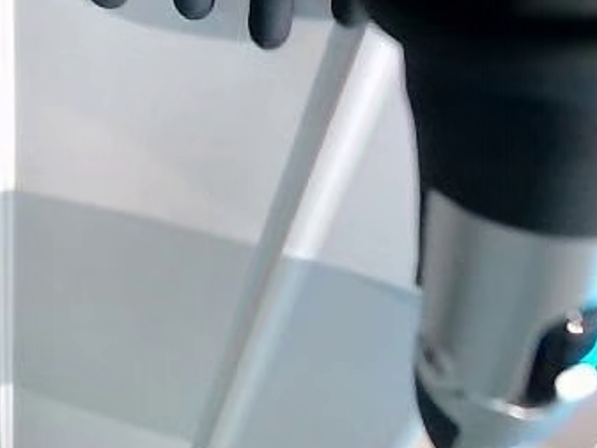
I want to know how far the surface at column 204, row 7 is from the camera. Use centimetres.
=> 16.5
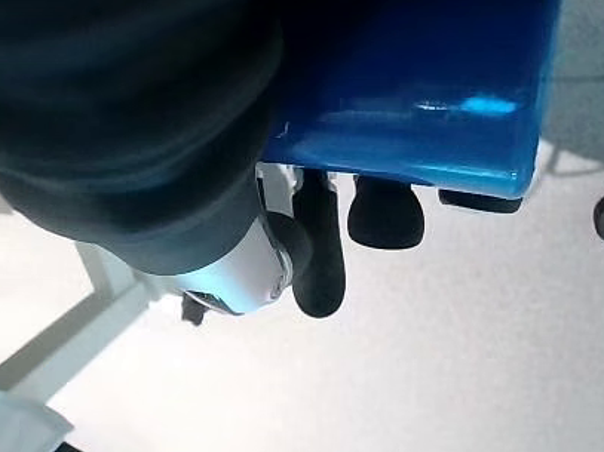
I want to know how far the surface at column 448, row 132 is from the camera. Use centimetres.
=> 8.4
